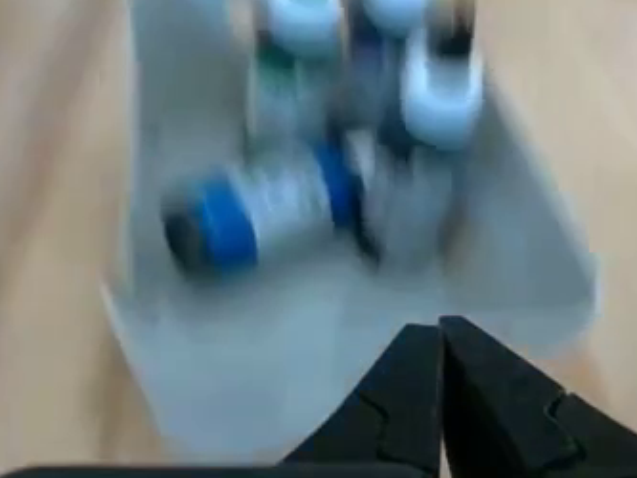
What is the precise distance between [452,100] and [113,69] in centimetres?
20.4

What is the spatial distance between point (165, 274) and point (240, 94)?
9.7 cm

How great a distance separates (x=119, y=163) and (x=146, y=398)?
0.12 m

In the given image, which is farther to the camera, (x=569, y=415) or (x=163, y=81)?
(x=163, y=81)

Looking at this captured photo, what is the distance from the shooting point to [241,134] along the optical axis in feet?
1.01

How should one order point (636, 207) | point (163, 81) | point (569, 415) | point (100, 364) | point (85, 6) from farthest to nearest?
point (85, 6)
point (636, 207)
point (163, 81)
point (100, 364)
point (569, 415)

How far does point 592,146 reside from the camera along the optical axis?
35.6 cm

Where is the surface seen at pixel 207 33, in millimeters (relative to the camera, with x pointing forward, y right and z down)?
(271, -47, -89)

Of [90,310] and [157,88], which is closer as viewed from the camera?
[90,310]

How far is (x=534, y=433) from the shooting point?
0.06 meters

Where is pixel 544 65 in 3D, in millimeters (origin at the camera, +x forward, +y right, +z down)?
(409, 155, -119)

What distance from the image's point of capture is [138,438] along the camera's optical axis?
8.25 inches

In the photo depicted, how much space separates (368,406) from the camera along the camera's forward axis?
0.231 ft

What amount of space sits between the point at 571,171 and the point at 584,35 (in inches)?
6.70

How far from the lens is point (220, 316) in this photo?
0.24m

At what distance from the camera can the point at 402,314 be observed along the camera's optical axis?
0.26 meters

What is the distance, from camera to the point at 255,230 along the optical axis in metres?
0.24

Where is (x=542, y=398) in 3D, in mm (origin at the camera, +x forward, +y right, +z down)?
(70, 26, 19)

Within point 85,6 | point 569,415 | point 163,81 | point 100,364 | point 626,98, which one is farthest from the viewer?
point 626,98

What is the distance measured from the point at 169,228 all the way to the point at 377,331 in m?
0.09

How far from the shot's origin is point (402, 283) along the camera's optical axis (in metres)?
0.27

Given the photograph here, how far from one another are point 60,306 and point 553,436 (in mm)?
213

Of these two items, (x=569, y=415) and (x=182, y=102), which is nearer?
(x=569, y=415)
